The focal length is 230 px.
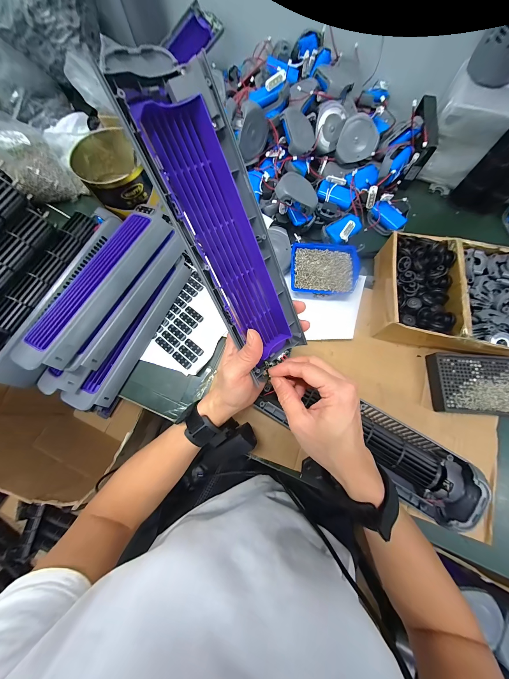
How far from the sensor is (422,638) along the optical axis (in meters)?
0.23

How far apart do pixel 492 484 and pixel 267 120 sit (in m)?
0.68

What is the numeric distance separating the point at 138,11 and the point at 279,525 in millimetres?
955

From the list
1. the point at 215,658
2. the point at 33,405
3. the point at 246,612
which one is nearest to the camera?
the point at 215,658

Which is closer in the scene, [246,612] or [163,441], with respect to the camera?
[246,612]

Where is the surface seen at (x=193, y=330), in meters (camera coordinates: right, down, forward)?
(-0.107, -0.015, 0.407)

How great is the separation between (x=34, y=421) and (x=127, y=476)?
739 mm

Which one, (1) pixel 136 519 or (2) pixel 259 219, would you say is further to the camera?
(1) pixel 136 519

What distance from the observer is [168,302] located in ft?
1.36

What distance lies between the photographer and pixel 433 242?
0.37 meters

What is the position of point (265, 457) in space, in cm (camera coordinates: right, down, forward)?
(1.7, 17.6, 34.8)

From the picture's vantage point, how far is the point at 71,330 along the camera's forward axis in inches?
12.43

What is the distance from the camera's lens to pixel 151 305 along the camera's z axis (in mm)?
393

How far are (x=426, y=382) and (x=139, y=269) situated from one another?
0.49 metres

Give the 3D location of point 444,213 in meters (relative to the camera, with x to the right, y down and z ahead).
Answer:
(0.377, -0.251, 0.464)

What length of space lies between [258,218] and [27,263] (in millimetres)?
362

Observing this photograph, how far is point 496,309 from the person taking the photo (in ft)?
1.15

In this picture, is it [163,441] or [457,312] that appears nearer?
[163,441]

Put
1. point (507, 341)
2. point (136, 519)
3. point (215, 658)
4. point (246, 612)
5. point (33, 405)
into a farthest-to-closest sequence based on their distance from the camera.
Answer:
point (33, 405), point (507, 341), point (136, 519), point (246, 612), point (215, 658)

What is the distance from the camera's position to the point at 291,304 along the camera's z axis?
0.26 meters

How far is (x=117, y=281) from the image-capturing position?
0.35 meters

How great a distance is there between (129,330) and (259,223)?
0.27 m

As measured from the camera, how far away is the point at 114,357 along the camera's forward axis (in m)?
0.36
